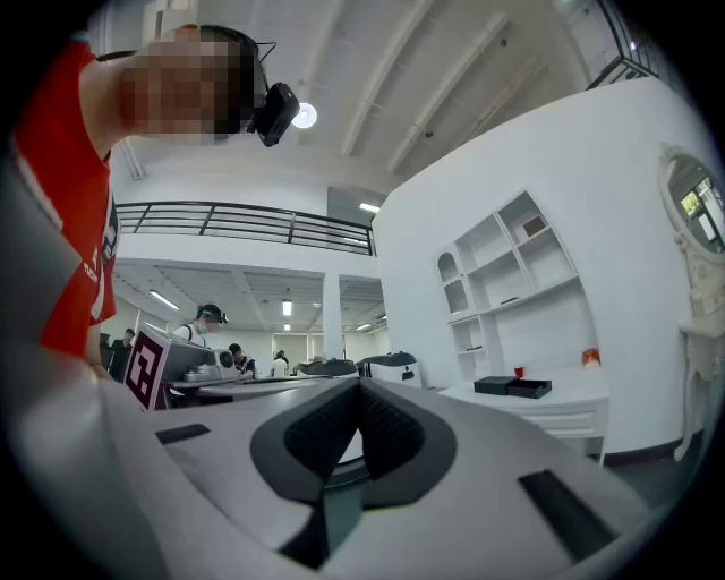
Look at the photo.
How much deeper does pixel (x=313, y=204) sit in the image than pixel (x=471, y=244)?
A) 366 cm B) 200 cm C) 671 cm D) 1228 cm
B
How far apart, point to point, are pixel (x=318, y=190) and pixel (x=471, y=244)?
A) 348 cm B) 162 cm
A
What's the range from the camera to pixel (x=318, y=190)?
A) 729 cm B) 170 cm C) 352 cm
C
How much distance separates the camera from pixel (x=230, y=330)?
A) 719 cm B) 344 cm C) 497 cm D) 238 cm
C
